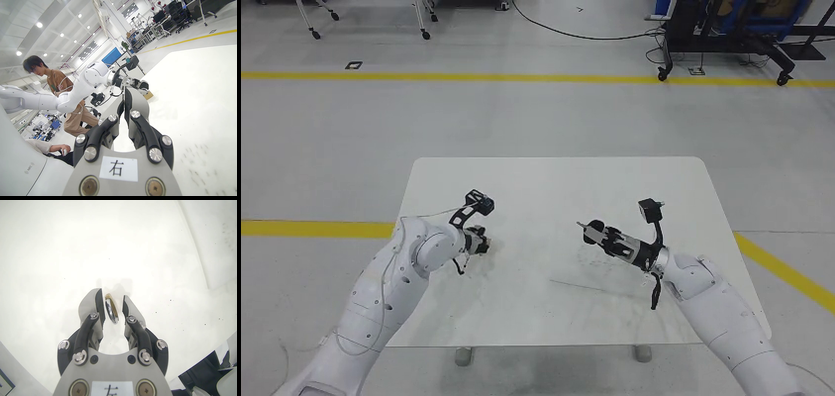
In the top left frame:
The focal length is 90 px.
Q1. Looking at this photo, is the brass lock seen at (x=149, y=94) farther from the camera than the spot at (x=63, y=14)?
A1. no

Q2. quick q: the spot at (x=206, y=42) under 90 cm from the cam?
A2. no

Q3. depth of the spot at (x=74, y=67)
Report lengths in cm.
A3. 590.6 cm

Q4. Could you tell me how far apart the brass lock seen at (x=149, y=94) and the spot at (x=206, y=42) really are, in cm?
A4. 228.2 cm

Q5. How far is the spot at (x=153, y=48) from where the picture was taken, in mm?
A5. 4343 mm

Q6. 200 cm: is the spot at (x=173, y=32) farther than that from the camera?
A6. yes

